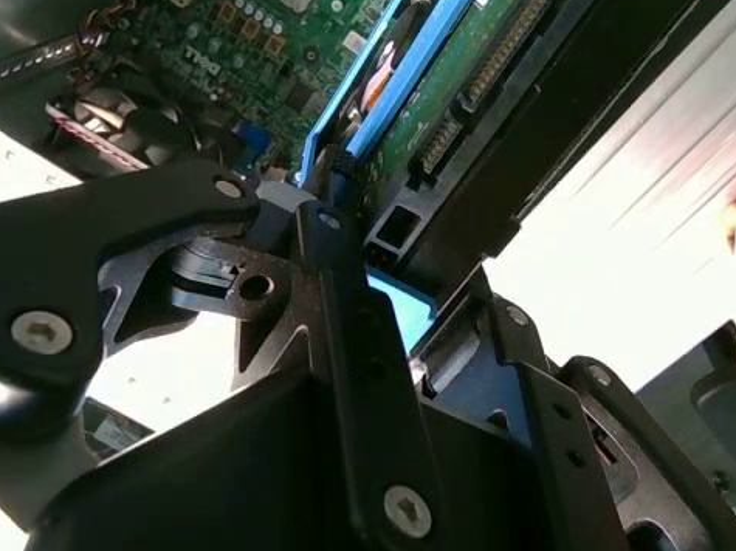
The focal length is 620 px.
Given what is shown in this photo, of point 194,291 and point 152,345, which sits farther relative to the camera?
point 152,345

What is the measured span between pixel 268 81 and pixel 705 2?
0.890ft

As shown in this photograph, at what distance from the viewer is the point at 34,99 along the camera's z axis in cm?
34.3

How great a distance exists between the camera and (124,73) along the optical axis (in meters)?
0.364

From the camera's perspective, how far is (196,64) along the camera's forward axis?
412 millimetres

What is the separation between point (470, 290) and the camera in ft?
0.448

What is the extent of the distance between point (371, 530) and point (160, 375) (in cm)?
57.7

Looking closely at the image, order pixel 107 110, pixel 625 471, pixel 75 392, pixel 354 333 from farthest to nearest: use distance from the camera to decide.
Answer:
pixel 107 110 → pixel 625 471 → pixel 354 333 → pixel 75 392

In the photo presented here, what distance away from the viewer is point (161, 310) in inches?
4.11

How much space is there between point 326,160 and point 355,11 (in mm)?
270

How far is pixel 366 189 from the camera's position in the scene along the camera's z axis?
5.70 inches

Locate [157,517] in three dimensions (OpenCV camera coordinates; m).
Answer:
(-0.021, 0.024, 0.060)

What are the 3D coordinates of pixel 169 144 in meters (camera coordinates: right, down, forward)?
(-0.111, -0.073, 0.335)

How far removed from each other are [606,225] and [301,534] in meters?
0.453

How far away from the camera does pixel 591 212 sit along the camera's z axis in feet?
1.536

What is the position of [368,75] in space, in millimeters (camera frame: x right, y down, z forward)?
(0, -63, 190)

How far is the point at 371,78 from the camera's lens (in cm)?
18.5

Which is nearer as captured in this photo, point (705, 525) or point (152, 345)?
point (705, 525)

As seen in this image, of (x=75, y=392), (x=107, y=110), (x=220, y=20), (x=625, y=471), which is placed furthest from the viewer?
(x=220, y=20)

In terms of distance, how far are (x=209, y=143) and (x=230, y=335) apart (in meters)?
0.235

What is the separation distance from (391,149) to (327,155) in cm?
2.2

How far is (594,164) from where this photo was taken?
1.471 feet
